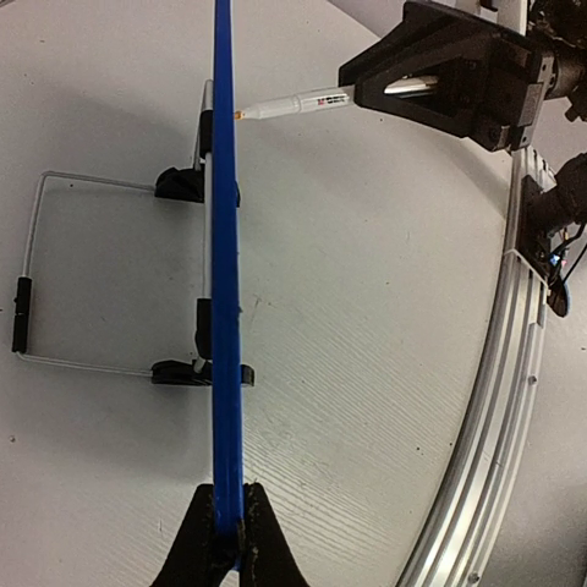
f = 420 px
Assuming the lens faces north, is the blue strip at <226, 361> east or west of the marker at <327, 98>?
west
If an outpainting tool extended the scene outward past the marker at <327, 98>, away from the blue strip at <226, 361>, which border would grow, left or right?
right
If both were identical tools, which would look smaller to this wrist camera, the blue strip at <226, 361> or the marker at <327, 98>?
the marker
